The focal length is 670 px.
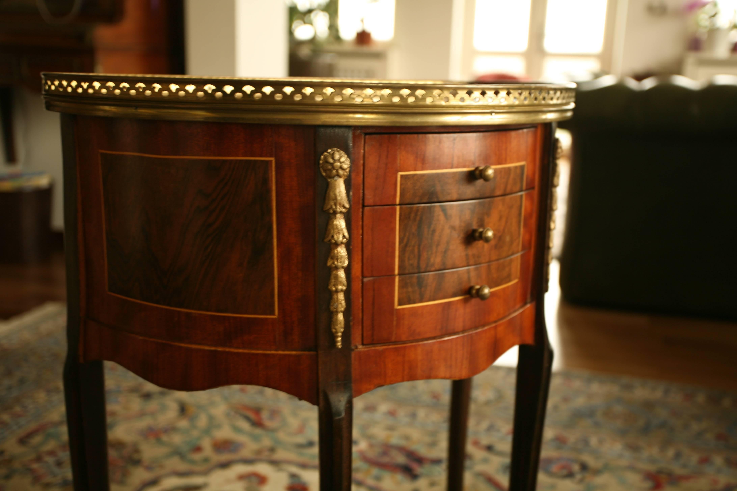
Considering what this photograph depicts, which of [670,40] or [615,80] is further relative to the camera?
[670,40]

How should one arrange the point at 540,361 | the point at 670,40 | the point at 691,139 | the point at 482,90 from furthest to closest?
the point at 670,40 > the point at 691,139 > the point at 540,361 > the point at 482,90

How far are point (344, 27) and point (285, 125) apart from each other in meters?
7.72

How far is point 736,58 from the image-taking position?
737 cm

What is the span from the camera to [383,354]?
932mm

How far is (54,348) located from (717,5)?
25.3ft

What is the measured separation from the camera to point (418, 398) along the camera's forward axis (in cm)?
210

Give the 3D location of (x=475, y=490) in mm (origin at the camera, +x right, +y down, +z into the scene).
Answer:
(258, 590, 1611)

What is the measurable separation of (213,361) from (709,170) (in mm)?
2492

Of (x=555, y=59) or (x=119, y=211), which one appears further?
(x=555, y=59)

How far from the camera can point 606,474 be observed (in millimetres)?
1691

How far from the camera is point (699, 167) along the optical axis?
9.07ft

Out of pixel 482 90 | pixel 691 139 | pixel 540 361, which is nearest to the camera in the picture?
pixel 482 90

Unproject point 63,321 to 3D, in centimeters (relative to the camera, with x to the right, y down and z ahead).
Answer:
(-122, 30, 267)

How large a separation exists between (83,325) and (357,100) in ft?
1.85

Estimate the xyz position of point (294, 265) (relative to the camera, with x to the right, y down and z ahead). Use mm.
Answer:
(-97, 26, 873)

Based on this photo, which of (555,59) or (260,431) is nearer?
(260,431)

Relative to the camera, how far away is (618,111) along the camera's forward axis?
107 inches

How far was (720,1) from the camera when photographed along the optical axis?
771cm

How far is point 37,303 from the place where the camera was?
293 cm

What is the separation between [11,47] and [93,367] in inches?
97.7

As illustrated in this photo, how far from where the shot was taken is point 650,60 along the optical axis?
8250mm

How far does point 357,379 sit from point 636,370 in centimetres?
176
